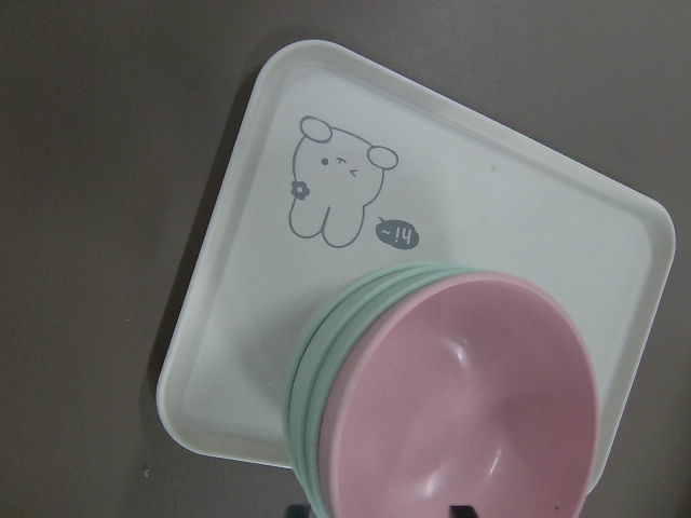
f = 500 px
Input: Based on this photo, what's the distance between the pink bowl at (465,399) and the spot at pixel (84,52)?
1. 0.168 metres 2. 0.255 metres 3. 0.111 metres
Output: 2
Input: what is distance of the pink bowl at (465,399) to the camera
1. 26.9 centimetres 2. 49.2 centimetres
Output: 1
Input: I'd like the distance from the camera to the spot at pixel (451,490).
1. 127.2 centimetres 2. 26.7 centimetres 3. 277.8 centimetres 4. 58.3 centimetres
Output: 2
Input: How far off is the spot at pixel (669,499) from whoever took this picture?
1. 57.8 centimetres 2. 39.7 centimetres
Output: 2
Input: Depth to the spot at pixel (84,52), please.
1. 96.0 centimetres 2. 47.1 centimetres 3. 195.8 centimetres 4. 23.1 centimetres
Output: 4
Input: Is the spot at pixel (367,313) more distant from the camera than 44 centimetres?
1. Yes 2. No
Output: 2
